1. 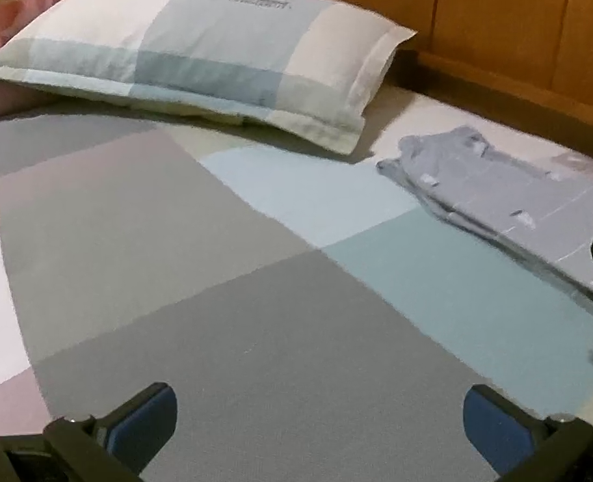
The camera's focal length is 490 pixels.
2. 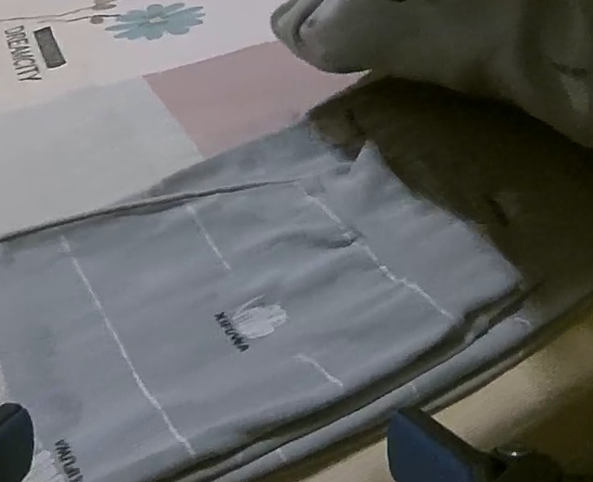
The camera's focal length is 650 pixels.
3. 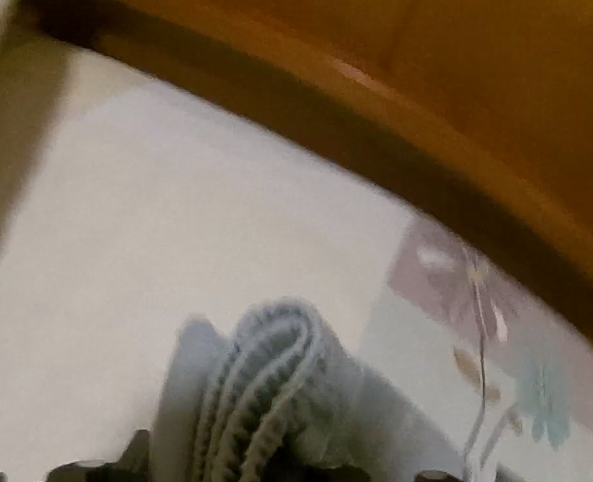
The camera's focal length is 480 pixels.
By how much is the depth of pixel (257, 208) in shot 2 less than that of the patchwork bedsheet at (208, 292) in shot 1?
3.2 in
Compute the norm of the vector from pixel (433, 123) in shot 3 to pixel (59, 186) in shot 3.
~9.7 in
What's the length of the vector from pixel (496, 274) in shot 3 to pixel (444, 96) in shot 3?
~5.1 in
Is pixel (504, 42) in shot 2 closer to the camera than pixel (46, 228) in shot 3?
nope
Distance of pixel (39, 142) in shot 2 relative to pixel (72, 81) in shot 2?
~2.7 in
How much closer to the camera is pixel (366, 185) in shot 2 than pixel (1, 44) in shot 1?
63.4 in
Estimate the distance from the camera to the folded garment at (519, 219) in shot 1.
~16.2 in
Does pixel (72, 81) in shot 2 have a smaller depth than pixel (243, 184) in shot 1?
yep
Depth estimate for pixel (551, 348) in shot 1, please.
~11.9 in
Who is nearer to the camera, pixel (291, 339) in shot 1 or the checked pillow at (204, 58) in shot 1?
pixel (291, 339) in shot 1
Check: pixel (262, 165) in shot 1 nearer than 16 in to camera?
nope
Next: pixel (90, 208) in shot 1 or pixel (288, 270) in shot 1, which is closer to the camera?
pixel (288, 270) in shot 1
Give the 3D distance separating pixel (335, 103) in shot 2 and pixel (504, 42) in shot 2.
~4.4 in
